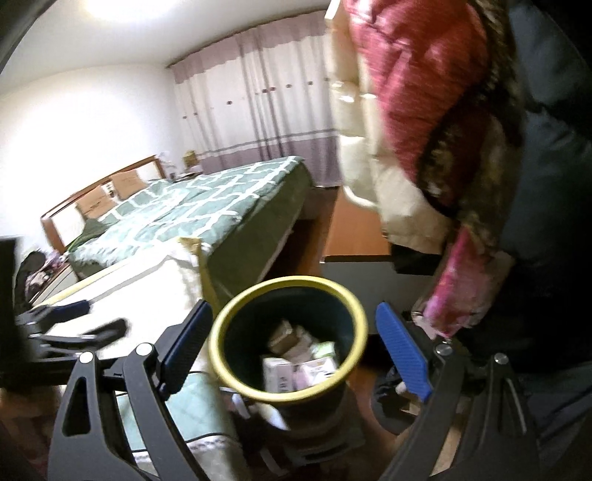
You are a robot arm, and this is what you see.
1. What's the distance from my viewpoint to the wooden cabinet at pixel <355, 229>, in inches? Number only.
31
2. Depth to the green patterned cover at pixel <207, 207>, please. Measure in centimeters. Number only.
130
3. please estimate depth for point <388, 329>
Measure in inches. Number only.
4
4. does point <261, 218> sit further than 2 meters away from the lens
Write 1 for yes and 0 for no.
0
